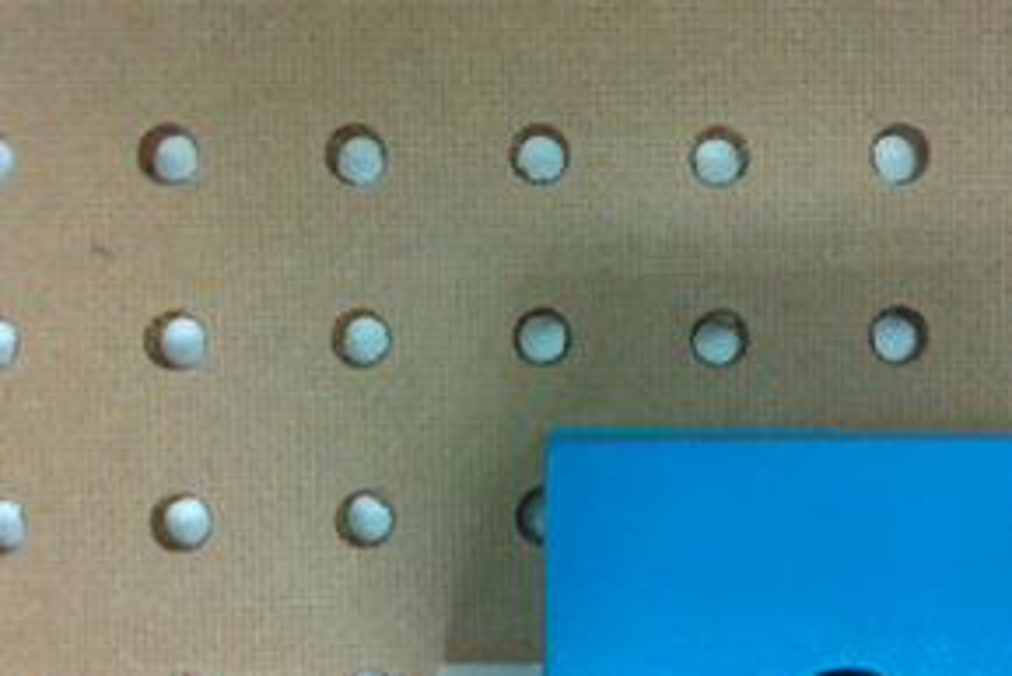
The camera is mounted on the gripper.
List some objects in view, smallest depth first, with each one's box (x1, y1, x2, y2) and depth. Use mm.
1. white plastic part: [154, 133, 200, 182], 149 mm
2. white plastic part: [0, 322, 18, 368], 150 mm
3. white plastic part: [0, 501, 25, 550], 151 mm
4. white plastic part: [161, 315, 207, 368], 151 mm
5. white plastic part: [336, 137, 385, 186], 151 mm
6. white plastic part: [165, 497, 210, 546], 151 mm
7. white plastic part: [518, 133, 567, 182], 152 mm
8. white plastic part: [343, 315, 389, 364], 152 mm
9. white plastic part: [347, 494, 392, 543], 153 mm
10. white plastic part: [518, 315, 567, 364], 153 mm
11. white plastic part: [693, 140, 742, 186], 153 mm
12. white plastic part: [872, 133, 917, 186], 154 mm
13. white plastic part: [693, 319, 742, 364], 154 mm
14. white plastic part: [872, 312, 917, 361], 155 mm

